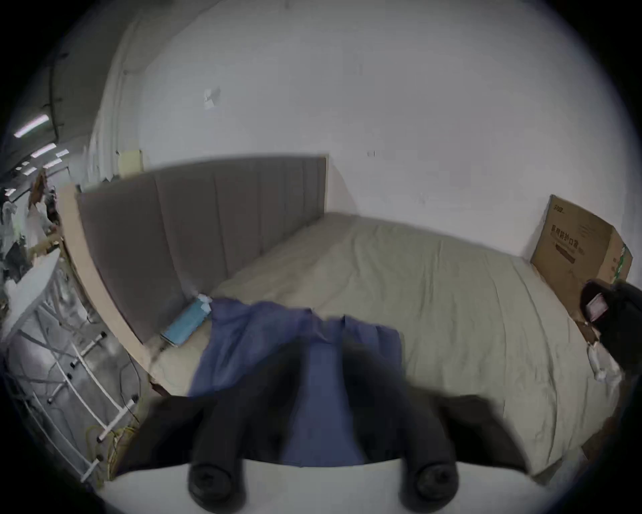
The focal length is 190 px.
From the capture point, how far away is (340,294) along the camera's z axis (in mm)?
487

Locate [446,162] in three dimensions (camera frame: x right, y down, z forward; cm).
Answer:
(68.7, -52.3, 81.5)

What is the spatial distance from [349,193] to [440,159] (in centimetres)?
58.2

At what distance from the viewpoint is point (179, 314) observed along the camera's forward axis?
365 millimetres

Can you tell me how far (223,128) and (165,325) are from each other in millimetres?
1544

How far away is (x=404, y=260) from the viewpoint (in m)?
0.67

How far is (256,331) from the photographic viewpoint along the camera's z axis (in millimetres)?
330

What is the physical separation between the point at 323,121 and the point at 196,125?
1293 millimetres

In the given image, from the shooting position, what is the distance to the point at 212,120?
1169mm

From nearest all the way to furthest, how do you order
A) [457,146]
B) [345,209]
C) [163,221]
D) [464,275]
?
[163,221] → [464,275] → [457,146] → [345,209]

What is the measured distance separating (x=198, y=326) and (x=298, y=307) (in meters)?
0.24

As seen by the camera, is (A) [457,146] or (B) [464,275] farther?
(A) [457,146]

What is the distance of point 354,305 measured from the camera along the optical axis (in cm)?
45.4

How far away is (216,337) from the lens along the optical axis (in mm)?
315

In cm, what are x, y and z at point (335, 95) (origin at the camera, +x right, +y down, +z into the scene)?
(8.6, -95.5, 85.3)

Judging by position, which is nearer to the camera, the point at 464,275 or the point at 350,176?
the point at 464,275

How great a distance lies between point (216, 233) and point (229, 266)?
114mm

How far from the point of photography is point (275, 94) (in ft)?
3.10

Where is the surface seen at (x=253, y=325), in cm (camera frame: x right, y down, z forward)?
(-13.3, 13.1, 34.2)

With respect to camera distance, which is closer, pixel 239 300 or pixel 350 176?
pixel 239 300

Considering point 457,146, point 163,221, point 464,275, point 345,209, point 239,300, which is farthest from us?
point 345,209

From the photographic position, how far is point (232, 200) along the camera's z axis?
473 mm

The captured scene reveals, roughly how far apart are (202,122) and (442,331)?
212.3 centimetres
